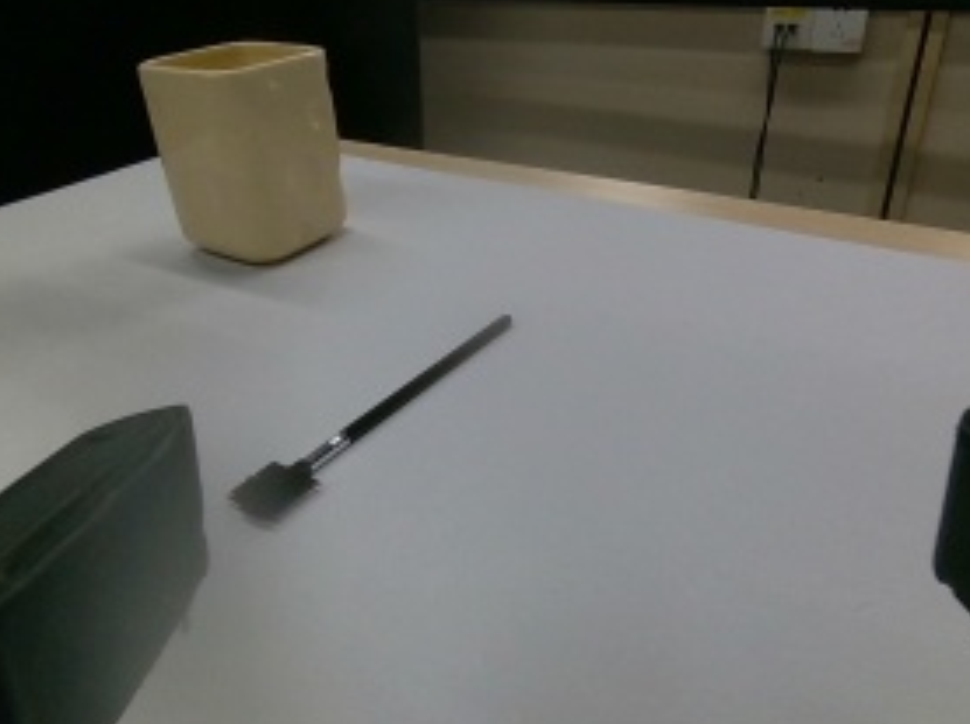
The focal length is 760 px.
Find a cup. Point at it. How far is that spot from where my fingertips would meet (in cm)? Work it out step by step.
Where the fingertips would meet: at (559, 422), depth ≈ 11.2 cm
Cup: at (239, 110), depth ≈ 39.5 cm
Forward = object depth - fingertip depth = 39.5 - 11.2 = 28.3 cm
Right of the fingertips ≈ -14.4 cm
Down from the fingertips ≈ -14.6 cm
Total distance = √(forward² + right² + down²) = √(28.3² + (-14.4)² + (-14.6)²) = 34.9 cm
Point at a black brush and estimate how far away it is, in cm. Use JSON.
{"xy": [281, 484], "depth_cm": 27.3}
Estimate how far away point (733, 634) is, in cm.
21.1
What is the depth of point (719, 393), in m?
0.311
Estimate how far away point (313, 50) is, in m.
0.430
